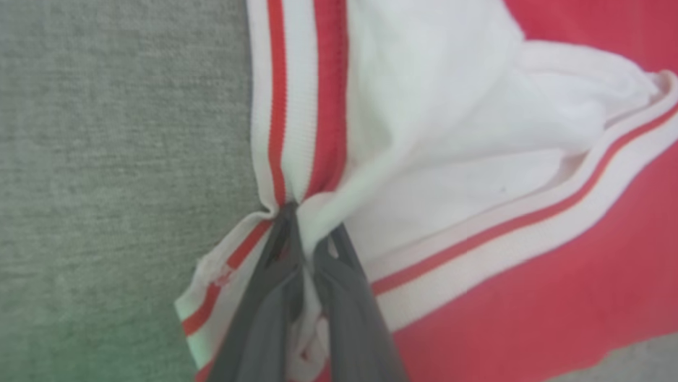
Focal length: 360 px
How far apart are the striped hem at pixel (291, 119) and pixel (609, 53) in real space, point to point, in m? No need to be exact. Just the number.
0.11
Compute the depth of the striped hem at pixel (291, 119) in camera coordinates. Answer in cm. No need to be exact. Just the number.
9
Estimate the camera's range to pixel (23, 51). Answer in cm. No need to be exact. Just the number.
7
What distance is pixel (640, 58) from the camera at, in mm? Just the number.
131
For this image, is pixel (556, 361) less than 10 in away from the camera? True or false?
true
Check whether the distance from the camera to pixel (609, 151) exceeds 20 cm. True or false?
false
